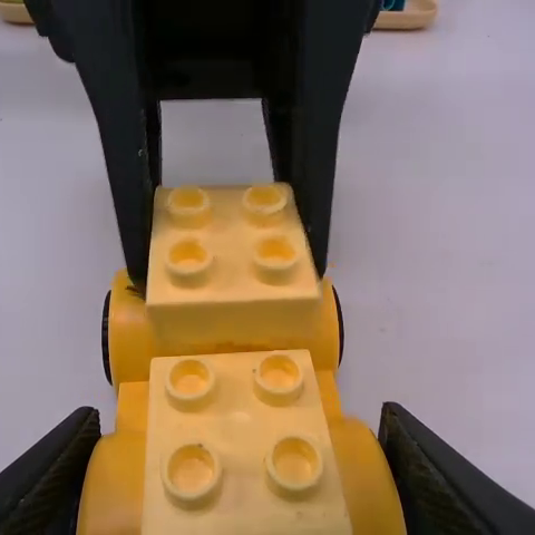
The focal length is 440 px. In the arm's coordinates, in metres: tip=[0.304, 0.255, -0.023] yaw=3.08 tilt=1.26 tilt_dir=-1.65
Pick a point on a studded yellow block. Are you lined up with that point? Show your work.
Studded yellow block: at (241, 434)
Going straight down, the gripper lands at: (238, 432)
Error right in the picture ≈ 0.000 m
Error up in the picture ≈ -0.011 m
Picture right, in the arm's axes = (cos(yaw), sin(yaw)) = (cos(3.08), sin(3.08)) = (-0.998, 0.062)
Picture up, in the arm's axes = (-sin(yaw), cos(yaw)) = (-0.062, -0.998)
Move = error right × picture right + error up × picture up = 0.000 × (-0.998, 0.062) + (-0.011) × (-0.062, -0.998) = (0.001, 0.011) m
Goal = tip + move = (0.304, 0.255) + (0.001, 0.011) = (0.305, 0.266) m
Distance to move = √(0.001² + 0.011²) = 0.011 m
Lined up (within 0.02 m)? 0.011 < 0.02, so yes
